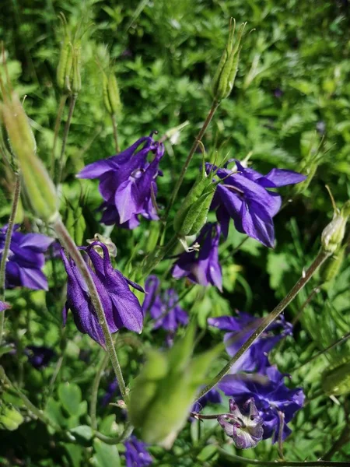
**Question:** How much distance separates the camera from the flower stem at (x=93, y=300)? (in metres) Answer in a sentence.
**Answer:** The distance between the camera and the flower stem at (x=93, y=300) comes out to 0.228 meters.

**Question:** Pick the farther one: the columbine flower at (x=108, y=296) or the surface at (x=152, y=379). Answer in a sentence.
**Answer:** From the camera's viewpoint, the farther of the columbine flower at (x=108, y=296) and the surface at (x=152, y=379) is the columbine flower at (x=108, y=296).

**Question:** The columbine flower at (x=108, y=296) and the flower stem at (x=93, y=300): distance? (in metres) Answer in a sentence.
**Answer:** In the real scene, the columbine flower at (x=108, y=296) and the flower stem at (x=93, y=300) are separated by 0.035 meters, point to point.

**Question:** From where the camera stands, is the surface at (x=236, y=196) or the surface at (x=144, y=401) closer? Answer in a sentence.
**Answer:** Out of the surface at (x=236, y=196) and the surface at (x=144, y=401), closest to the camera is the surface at (x=144, y=401).

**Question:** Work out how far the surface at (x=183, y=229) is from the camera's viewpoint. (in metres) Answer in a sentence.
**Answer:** In camera coordinates, the surface at (x=183, y=229) has a depth of 0.281 meters.

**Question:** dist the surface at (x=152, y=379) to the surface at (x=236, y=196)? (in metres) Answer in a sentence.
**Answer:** The distance separating the surface at (x=152, y=379) and the surface at (x=236, y=196) is roughly 0.127 meters.

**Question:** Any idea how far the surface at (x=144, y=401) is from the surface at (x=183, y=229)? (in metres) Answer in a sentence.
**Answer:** The distance of the surface at (x=144, y=401) from the surface at (x=183, y=229) is about 0.102 meters.

